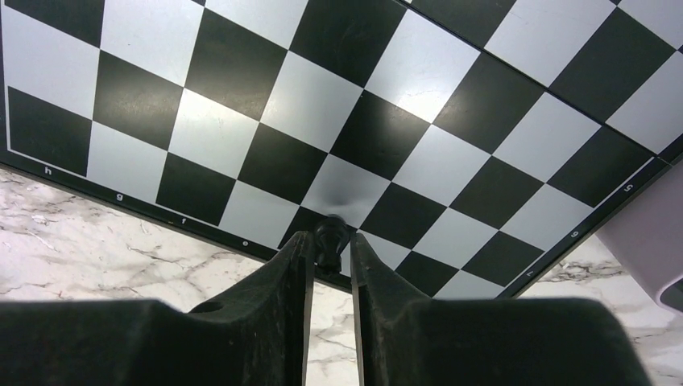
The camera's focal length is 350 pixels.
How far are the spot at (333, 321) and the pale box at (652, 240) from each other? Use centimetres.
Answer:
about 18.4 centimeters
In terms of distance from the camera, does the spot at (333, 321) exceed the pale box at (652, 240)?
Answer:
yes
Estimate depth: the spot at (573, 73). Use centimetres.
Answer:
about 13.2 centimeters
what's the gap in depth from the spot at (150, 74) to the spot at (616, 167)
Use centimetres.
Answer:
about 2.0 centimeters
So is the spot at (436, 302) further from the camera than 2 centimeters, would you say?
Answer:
yes
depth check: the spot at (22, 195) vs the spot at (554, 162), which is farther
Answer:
the spot at (22, 195)
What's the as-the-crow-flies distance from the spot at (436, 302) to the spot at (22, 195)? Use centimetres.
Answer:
about 24.0 centimeters
